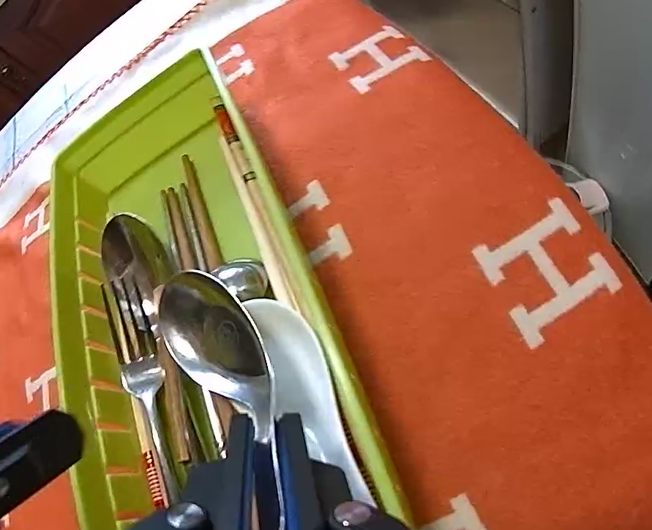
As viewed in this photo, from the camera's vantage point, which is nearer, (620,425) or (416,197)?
(620,425)

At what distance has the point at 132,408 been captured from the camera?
187mm

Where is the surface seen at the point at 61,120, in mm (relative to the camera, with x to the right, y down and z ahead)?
(-238, -142, 347)

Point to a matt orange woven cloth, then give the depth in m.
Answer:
(477, 215), 0.177 m

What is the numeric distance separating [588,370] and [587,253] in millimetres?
45

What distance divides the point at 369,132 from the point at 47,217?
24.7 cm

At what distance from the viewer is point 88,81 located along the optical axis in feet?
1.205

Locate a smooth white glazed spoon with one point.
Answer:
[301,348]

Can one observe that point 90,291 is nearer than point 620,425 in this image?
No

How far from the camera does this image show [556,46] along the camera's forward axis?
0.572m

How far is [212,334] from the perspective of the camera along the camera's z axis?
0.491 ft

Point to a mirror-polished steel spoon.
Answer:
(214, 334)

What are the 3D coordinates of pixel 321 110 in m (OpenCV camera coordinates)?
(-0.001, -0.083, 0.230)

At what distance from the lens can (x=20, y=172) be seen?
340 mm

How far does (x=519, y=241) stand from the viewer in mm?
166

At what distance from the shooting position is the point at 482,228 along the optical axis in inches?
6.85

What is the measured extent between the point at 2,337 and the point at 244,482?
0.280 meters

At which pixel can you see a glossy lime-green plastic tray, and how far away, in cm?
(83,274), 20.8 cm

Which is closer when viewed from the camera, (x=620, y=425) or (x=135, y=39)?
(x=620, y=425)

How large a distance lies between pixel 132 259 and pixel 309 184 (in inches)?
3.65

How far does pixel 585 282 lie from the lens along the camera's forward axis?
0.494 feet
